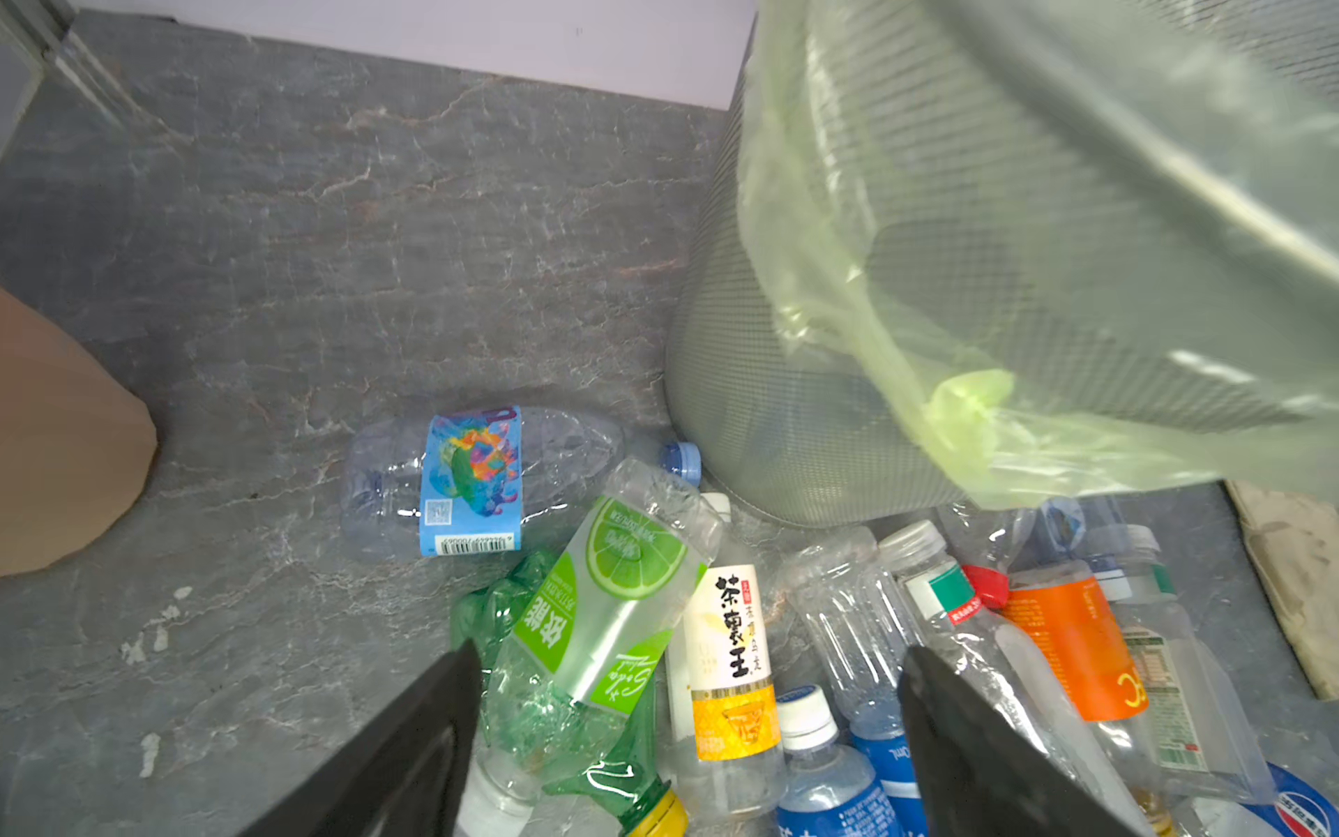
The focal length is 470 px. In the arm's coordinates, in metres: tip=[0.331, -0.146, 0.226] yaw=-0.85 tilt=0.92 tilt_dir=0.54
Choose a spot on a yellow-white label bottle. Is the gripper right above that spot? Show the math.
Yellow-white label bottle: pixel (731, 653)
Where the gripper would land: (608, 662)
Offset right in the picture ≈ 0.068 m
Offset up in the picture ≈ 0.002 m
Picture right, in the arm's axes = (cos(yaw), sin(yaw)) = (cos(-0.85), sin(-0.85)) = (0.660, -0.751)
Picture up, in the arm's axes = (-sin(yaw), cos(yaw)) = (0.751, 0.660)
Move = offset right * picture right + offset up * picture up = 0.068 * (0.660, -0.751) + 0.002 * (0.751, 0.660) = (0.046, -0.050) m
Goal = tip + move = (0.331, -0.146) + (0.046, -0.050) = (0.377, -0.196) m
Distance to move = sqrt(0.046^2 + (-0.050)^2) = 0.068 m
Lined up (within 0.02 m)? 0.068 >= 0.02, so no
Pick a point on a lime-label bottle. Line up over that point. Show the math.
Lime-label bottle: pixel (602, 616)
Where the gripper would land: (608, 662)
Offset right in the picture ≈ -0.004 m
Offset up in the picture ≈ 0.017 m
Picture right, in the arm's axes = (cos(yaw), sin(yaw)) = (cos(-0.85), sin(-0.85)) = (0.660, -0.751)
Picture up, in the arm's axes = (-sin(yaw), cos(yaw)) = (0.751, 0.660)
Move = offset right * picture right + offset up * picture up = -0.004 * (0.660, -0.751) + 0.017 * (0.751, 0.660) = (0.010, 0.014) m
Goal = tip + move = (0.331, -0.146) + (0.010, 0.014) = (0.341, -0.132) m
Distance to move = sqrt(0.010^2 + 0.014^2) = 0.017 m
Lined up before the move (within 0.02 m)? 0.017 < 0.02, so yes
